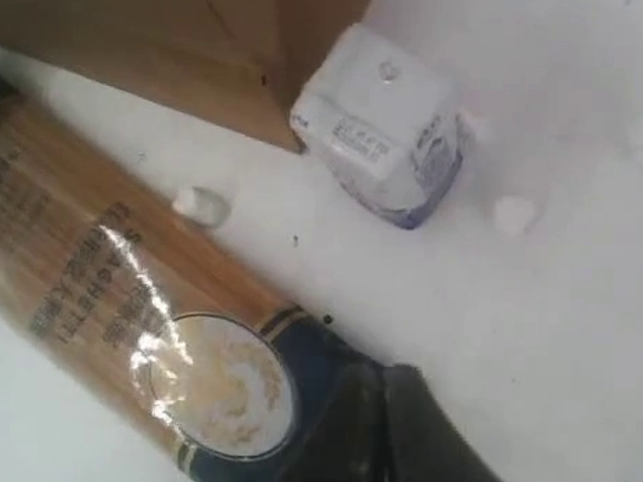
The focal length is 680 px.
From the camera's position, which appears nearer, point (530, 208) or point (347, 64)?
point (347, 64)

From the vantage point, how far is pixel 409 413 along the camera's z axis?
9.6 cm

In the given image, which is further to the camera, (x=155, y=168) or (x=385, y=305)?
(x=155, y=168)

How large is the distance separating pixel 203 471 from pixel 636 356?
7.70 inches

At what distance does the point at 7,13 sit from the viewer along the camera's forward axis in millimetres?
316

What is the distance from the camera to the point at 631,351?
11.57 inches

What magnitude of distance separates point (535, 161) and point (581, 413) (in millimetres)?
117

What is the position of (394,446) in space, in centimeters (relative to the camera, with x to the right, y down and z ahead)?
(0.9, 2.7, 8.9)

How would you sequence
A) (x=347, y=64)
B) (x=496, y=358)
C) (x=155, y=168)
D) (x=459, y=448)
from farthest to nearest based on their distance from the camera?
1. (x=155, y=168)
2. (x=496, y=358)
3. (x=347, y=64)
4. (x=459, y=448)

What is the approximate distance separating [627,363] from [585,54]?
5.77 inches

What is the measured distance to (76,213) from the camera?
33.2cm

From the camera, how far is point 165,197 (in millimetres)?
352

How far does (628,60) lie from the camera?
31.7 cm

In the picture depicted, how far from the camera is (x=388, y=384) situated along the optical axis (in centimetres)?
10.7

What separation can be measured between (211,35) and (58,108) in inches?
6.86

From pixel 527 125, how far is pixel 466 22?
62 millimetres

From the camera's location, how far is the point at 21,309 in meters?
0.335

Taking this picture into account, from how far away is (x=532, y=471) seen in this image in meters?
0.294

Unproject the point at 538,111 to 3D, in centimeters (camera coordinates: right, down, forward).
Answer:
(10.4, -6.2, 32.2)

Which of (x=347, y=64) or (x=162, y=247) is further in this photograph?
(x=162, y=247)

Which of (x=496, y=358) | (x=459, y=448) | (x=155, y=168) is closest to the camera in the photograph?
(x=459, y=448)

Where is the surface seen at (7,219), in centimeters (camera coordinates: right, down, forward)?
(-14.9, -1.0, 34.1)

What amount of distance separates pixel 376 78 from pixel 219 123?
139mm
